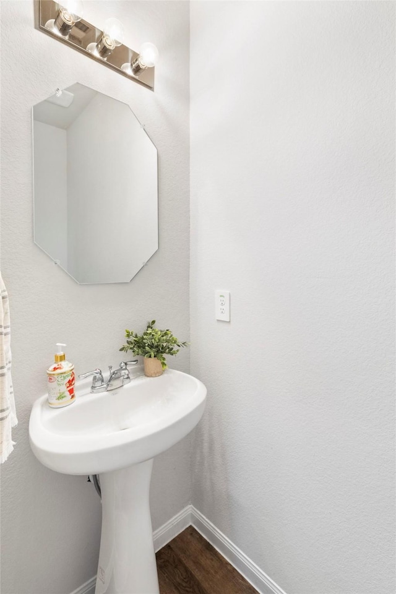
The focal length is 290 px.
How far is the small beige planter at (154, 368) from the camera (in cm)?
117.1
